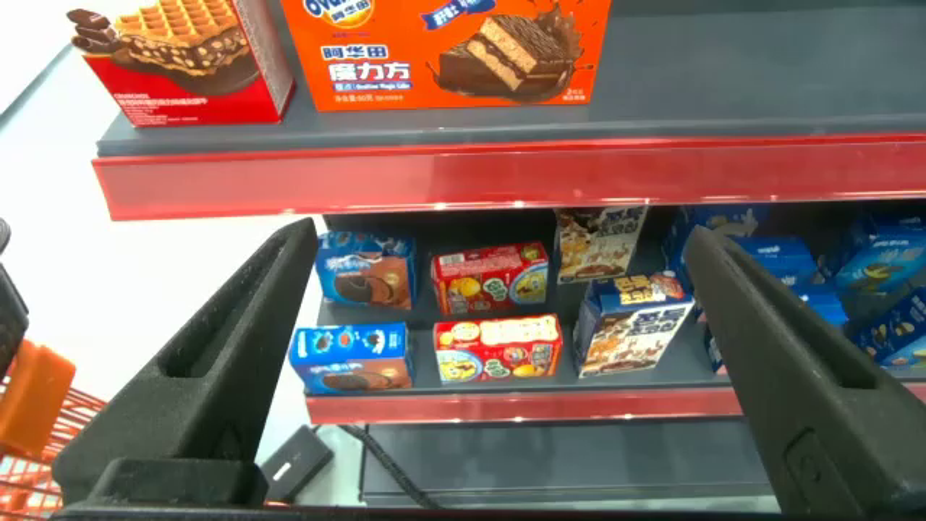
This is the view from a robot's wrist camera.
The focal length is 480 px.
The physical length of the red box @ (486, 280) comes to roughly 13.0 cm.
